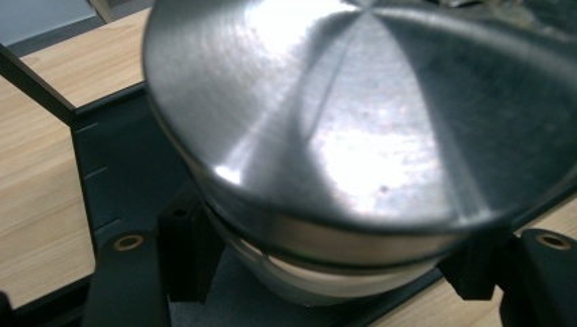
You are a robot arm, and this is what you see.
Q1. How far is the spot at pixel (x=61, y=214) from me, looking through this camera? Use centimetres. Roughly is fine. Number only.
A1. 19

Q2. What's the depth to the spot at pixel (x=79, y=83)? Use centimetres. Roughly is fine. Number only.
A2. 25

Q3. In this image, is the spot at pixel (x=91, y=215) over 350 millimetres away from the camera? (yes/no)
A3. No

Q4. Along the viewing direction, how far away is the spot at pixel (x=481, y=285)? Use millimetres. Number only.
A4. 75

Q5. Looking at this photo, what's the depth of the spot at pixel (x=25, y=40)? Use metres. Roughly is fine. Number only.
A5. 1.22

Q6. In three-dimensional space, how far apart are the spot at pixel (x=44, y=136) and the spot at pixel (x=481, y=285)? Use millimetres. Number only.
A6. 280

